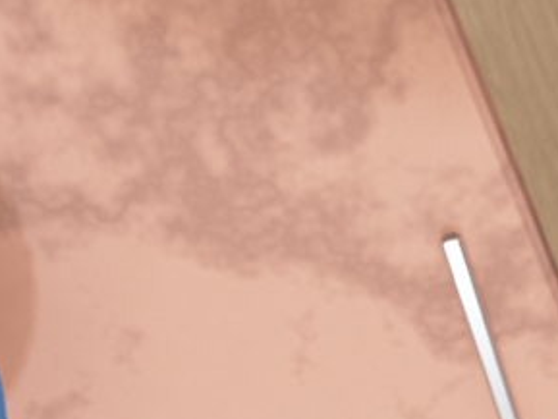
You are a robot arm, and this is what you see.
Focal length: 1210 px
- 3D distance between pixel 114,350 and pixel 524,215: 9.0 cm.
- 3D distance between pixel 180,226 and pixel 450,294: 5.6 cm.
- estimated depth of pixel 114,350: 26.2 cm.
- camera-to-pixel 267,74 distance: 23.3 cm.
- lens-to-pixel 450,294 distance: 25.0 cm.
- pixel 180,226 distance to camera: 24.8 cm.
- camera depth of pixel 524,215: 24.2 cm.
